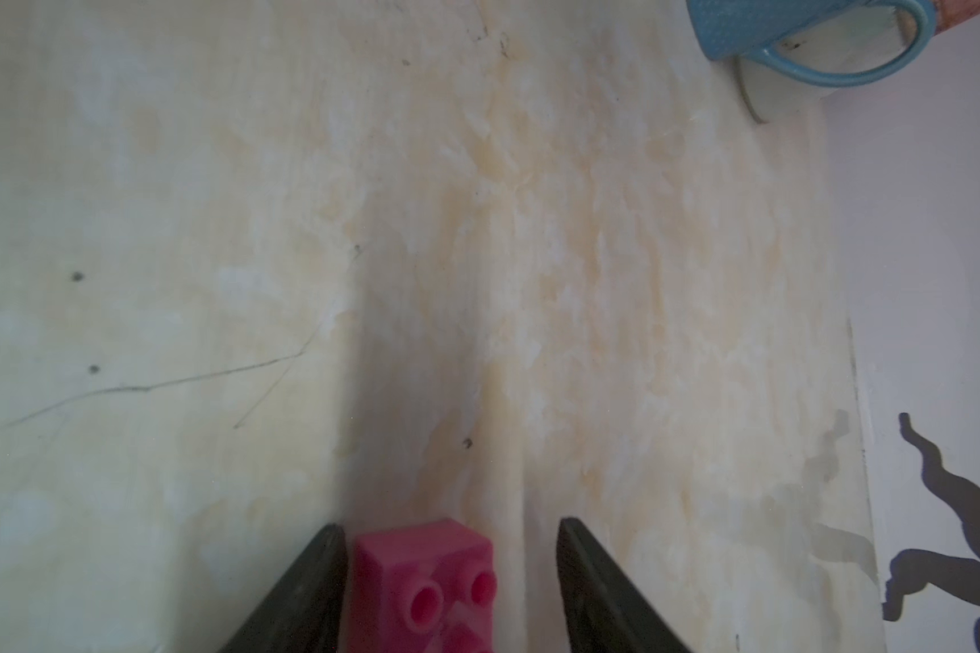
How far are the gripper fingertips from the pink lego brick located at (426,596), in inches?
0.5in

